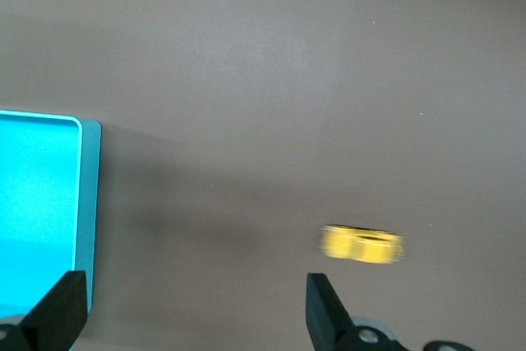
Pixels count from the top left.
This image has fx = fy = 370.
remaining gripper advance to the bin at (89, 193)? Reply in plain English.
The bin at (89, 193): 35.7 centimetres.
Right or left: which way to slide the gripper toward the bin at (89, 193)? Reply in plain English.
Should be left.
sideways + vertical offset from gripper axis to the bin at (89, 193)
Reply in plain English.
It's 17.6 centimetres left and 4.6 centimetres down.
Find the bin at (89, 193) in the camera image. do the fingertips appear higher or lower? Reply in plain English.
In the camera image, the fingertips appear lower than the bin at (89, 193).
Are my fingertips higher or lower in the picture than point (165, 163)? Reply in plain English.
The fingertips are lower in the picture.
